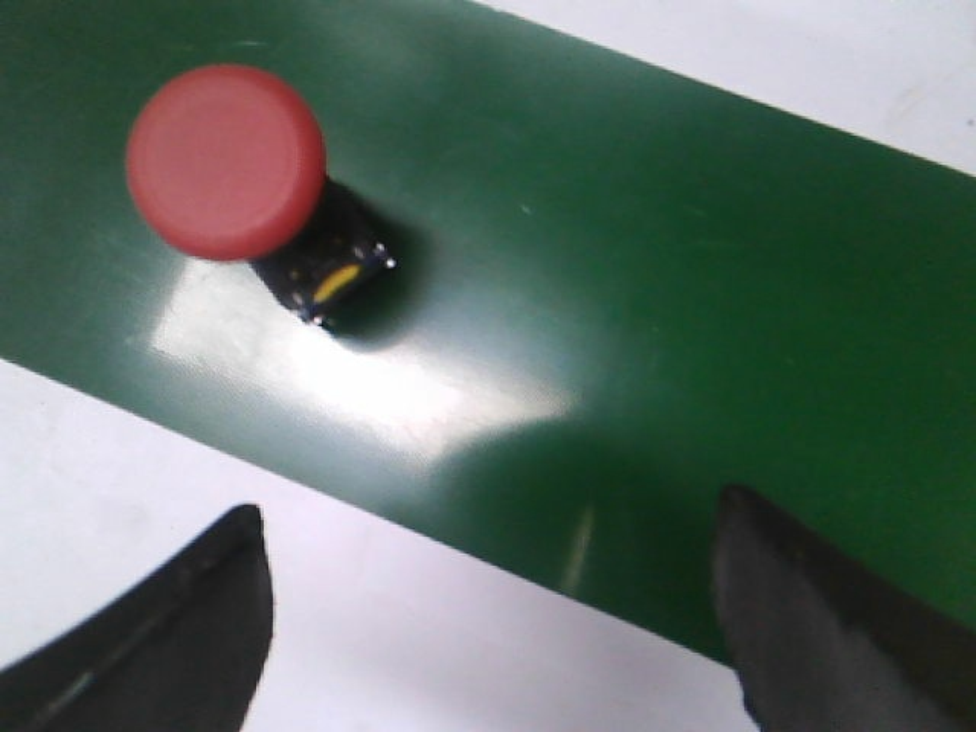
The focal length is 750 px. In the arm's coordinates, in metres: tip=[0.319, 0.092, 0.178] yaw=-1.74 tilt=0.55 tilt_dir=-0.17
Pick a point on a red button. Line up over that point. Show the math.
Red button: pixel (231, 170)
Going straight down, the gripper lands at: (500, 528)
Offset right in the image ≈ -0.048 m
Offset up in the image ≈ 0.068 m
Image right, in the arm's axes = (cos(yaw), sin(yaw)) = (cos(-1.74), sin(-1.74)) = (-0.168, -0.986)
Image up, in the arm's axes = (-sin(yaw), cos(yaw)) = (0.986, -0.168)
Move = offset right · image right + offset up · image up = -0.048 · (-0.168, -0.986) + 0.068 · (0.986, -0.168) = (0.075, 0.036) m
New position = tip + move = (0.319, 0.092) + (0.075, 0.036) = (0.394, 0.128) m
Distance to move = √(0.075² + 0.036²) = 0.083 m
Lined up before moving (within 0.02 m)? 0.083 ≥ 0.02, so no
